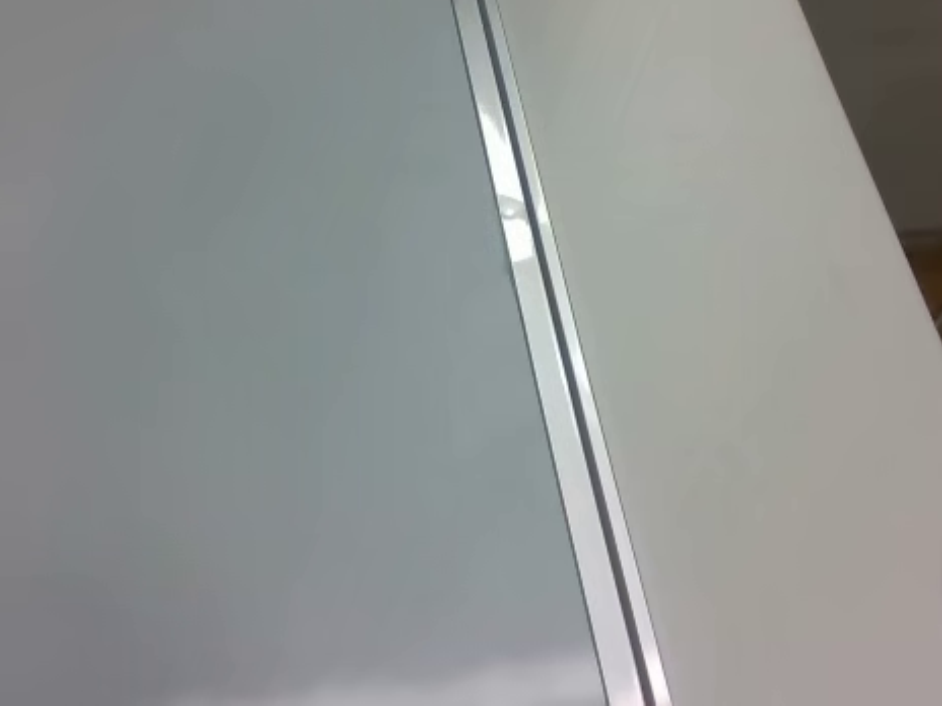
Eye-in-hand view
The Euclidean distance from the gripper fingertips to the whiteboard at 130,203 is 34 centimeters.
